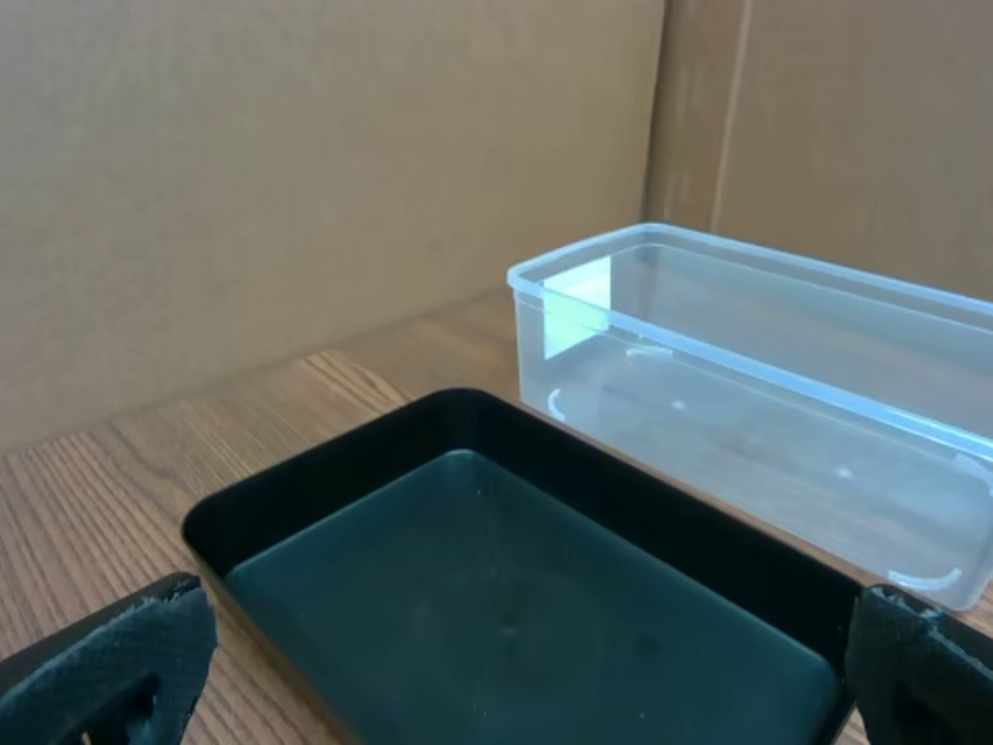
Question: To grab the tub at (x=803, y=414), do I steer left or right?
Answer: Right.

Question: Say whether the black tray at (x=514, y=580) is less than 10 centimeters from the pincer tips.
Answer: No.

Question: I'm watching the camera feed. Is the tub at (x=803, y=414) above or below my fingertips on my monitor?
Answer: Above.

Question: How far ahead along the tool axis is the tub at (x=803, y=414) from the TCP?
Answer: 217 millimeters.

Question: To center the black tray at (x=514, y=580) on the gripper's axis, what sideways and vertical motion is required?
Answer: 10 millimeters left; 168 millimeters down.

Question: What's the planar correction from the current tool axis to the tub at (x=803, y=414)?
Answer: 132 millimeters right; 90 millimeters down.

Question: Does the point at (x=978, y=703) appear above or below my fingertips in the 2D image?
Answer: Below.

